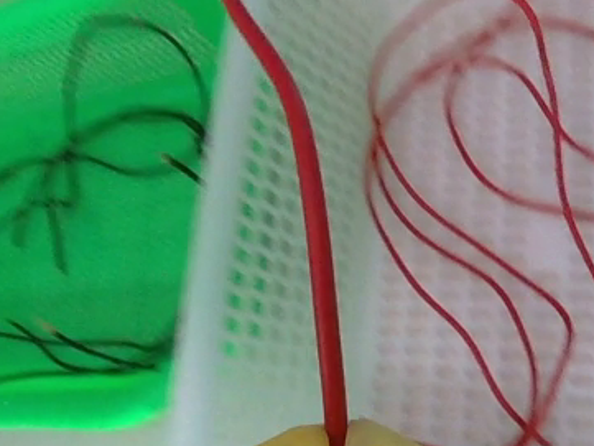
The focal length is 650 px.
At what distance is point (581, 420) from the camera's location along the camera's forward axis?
0.278 metres

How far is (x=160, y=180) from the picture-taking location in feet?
1.459

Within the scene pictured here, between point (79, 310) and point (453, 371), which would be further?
point (79, 310)

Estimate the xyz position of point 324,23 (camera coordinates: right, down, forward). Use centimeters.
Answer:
(1.5, -10.6, 34.7)

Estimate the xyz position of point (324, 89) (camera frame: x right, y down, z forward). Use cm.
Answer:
(1.5, -7.0, 34.2)

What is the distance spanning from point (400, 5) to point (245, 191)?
16.7cm

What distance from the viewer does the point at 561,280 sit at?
11.75 inches

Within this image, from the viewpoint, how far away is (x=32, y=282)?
476 millimetres

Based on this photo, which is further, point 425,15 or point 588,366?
point 425,15

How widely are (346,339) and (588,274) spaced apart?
0.121 meters

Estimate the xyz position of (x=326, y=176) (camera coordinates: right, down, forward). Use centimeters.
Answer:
(1.6, -2.4, 33.6)

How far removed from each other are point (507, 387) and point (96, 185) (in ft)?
1.043

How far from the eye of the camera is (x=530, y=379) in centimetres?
29.3

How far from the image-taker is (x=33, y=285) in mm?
474

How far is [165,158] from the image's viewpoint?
1.464ft

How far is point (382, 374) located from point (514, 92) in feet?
0.535

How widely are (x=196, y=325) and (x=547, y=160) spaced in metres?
0.189

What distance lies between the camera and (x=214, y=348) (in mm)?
272

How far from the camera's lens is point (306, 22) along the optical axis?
337 mm

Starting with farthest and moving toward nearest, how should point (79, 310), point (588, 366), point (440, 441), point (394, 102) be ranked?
point (79, 310) → point (394, 102) → point (440, 441) → point (588, 366)

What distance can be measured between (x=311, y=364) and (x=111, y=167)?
23.5cm

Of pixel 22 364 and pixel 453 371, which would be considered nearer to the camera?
pixel 453 371

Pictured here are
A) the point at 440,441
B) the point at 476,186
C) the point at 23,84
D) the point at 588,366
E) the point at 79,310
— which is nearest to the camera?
the point at 588,366
